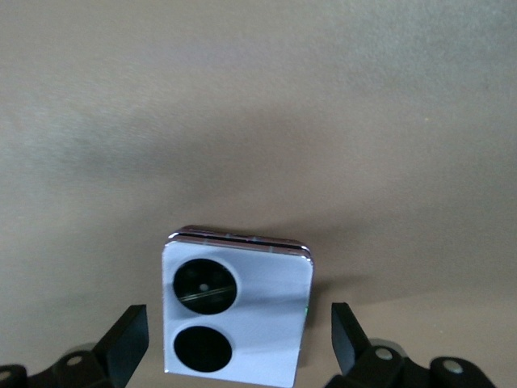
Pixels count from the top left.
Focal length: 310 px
[request] How far left or right, up or down, and forward or back must the fingertips move to reach the phone near column 237, row 288? Answer in a sentence.
[reply] The hand-frame displacement from the fingertips to the phone near column 237, row 288 is 1 mm to the left, 14 mm up and 7 mm back.
